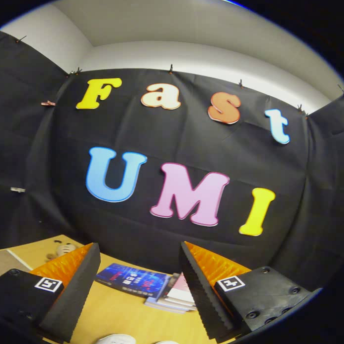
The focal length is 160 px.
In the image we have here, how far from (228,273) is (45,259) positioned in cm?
78.4

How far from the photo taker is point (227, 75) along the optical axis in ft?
3.28

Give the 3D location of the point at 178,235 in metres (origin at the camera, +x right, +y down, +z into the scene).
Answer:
(0.047, 0.382, 0.796)

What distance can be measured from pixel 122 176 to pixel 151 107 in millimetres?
515

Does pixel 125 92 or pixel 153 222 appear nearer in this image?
pixel 153 222

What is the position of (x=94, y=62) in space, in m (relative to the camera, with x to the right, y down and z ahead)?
(-0.678, -1.267, 1.099)

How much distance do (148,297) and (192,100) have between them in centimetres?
116.0

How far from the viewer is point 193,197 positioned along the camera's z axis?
0.83 m

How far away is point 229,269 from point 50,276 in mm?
121

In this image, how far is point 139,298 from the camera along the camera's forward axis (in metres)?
0.41

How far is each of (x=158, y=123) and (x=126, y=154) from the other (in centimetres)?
28.2

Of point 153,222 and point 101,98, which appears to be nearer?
point 153,222

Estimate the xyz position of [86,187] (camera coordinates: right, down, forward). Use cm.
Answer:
(-51.0, 10.2, 86.8)

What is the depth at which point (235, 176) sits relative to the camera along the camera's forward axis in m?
0.85

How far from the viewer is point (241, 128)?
89.1 centimetres

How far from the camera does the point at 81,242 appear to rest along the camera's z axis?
0.84 metres

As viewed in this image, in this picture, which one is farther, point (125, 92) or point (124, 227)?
point (125, 92)

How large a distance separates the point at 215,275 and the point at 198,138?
858 millimetres

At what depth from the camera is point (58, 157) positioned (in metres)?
0.92

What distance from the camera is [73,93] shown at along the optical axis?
100.6cm

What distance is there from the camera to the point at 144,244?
31.12 inches
